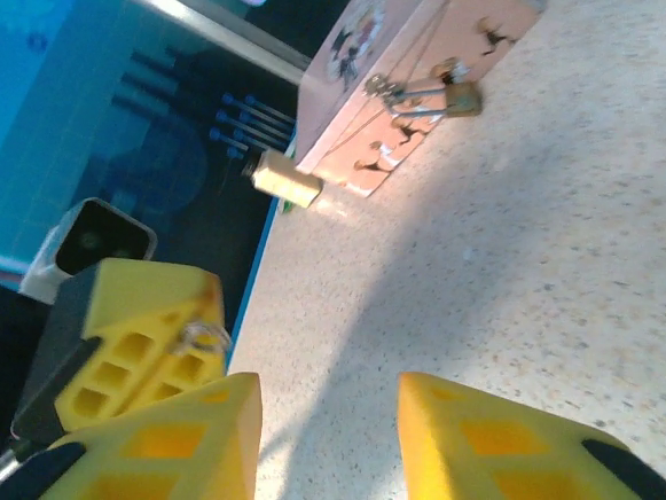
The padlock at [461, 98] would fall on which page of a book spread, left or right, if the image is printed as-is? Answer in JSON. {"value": "right"}
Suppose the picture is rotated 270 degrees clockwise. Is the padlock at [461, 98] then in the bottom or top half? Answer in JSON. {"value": "top"}
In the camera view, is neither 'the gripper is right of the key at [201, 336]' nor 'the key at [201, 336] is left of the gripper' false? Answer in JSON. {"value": "yes"}
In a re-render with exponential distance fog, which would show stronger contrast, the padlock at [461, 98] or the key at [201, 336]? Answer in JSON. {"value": "the key"}
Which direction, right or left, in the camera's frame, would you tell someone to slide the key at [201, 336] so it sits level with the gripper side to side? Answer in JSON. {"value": "right"}
